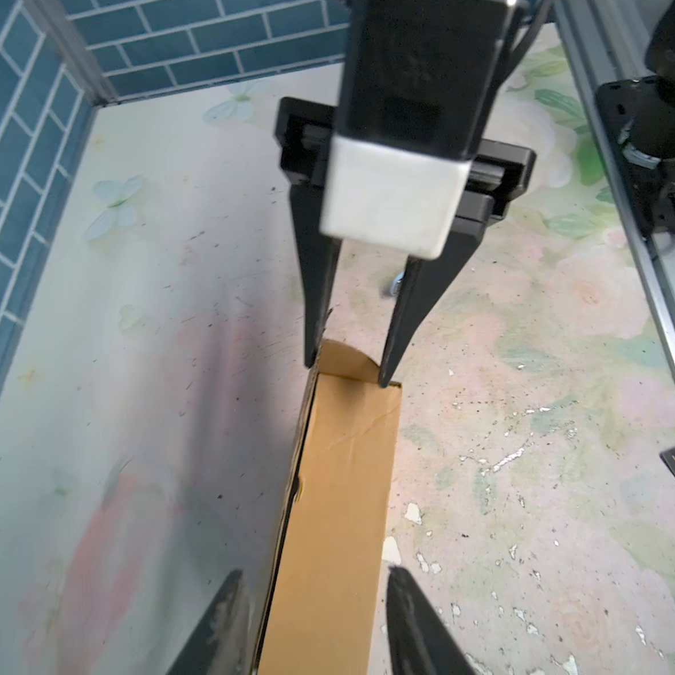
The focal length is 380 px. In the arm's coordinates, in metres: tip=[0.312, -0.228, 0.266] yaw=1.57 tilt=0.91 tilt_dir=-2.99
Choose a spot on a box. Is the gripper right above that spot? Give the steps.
Box: at (324, 587)
Going straight down, the gripper lands at: (349, 570)
Offset right in the image ≈ -0.012 m
Offset up in the image ≈ -0.006 m
Image right, in the arm's axes = (cos(yaw), sin(yaw)) = (cos(1.57), sin(1.57)) = (0.001, 1.000)
Image up, in the arm's axes = (-sin(yaw), cos(yaw)) = (-1.000, 0.001)
Move = offset right × image right + offset up × image up = -0.012 × (0.001, 1.000) + (-0.006) × (-1.000, 0.001) = (0.006, -0.012) m
Goal = tip + move = (0.312, -0.228) + (0.006, -0.012) = (0.318, -0.240) m
Length of the move = √(0.006² + (-0.012)²) = 0.013 m
Lined up (within 0.02 m)? 0.013 < 0.02, so yes
